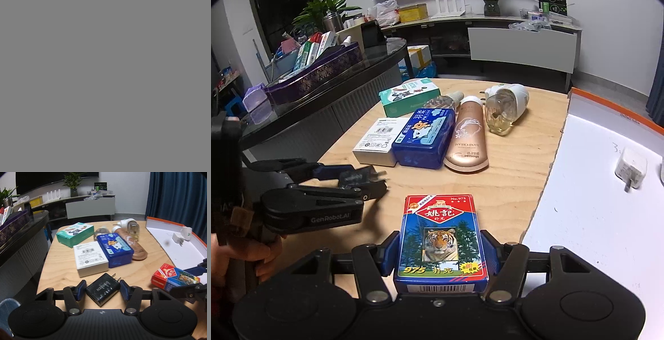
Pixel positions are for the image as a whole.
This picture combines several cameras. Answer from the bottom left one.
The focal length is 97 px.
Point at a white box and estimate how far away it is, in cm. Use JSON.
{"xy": [90, 258], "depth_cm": 17.7}
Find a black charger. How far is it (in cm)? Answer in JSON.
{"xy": [103, 290], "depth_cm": 13.2}
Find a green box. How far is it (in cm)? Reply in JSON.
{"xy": [75, 234], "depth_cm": 24.1}
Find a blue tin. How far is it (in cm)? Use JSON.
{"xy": [115, 249], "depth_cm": 18.6}
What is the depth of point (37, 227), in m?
0.28
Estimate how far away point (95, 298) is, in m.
0.12
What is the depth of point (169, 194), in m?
0.87
